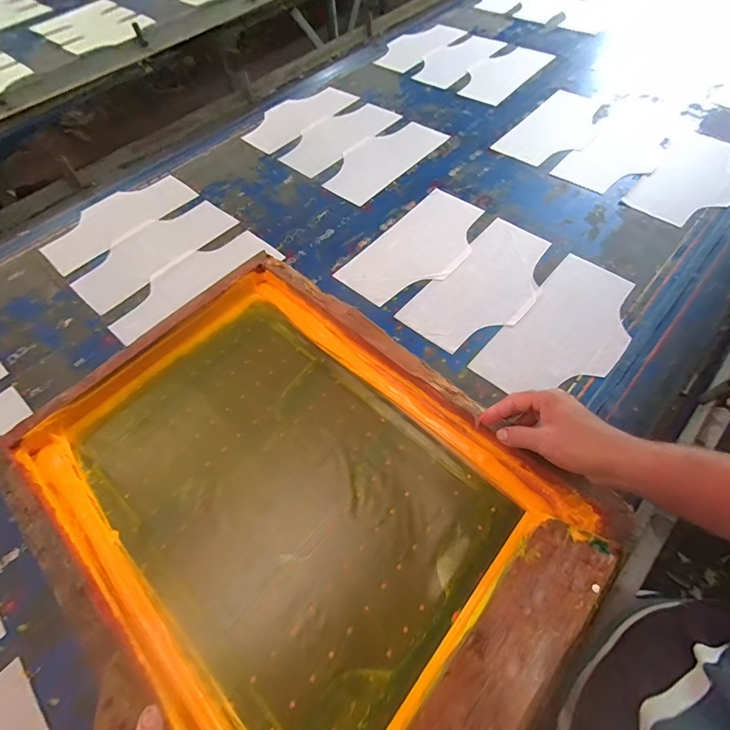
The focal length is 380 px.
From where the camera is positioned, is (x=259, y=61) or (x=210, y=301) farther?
(x=259, y=61)

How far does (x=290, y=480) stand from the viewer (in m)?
0.531

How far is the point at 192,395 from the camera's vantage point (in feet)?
2.011

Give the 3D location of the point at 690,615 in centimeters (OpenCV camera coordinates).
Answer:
(29.5, 22.7, 34.6)

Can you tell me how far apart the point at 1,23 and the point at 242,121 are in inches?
61.50

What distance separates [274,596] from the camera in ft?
1.514

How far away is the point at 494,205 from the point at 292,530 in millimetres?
732

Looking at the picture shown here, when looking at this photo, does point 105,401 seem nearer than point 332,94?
Yes

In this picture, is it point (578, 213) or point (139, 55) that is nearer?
point (578, 213)

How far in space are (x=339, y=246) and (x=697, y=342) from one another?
663 mm

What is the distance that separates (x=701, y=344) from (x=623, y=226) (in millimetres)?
268

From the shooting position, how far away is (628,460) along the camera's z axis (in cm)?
36.4

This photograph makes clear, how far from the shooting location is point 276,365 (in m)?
0.639

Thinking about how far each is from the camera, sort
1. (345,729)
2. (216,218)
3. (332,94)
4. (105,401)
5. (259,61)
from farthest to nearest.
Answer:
(259,61) → (332,94) → (216,218) → (105,401) → (345,729)

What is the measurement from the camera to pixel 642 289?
0.679 meters

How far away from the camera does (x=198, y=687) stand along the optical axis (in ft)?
1.372

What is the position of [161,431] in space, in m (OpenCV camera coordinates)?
(-0.310, 0.101, 0.584)

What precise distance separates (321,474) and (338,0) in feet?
8.033

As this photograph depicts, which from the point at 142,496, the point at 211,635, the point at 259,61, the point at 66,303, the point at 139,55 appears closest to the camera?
the point at 211,635

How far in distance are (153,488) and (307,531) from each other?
0.750 ft

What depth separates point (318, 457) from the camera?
1.789ft

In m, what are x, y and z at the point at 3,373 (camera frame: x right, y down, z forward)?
(-0.624, 0.014, 0.660)

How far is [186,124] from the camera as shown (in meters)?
1.080
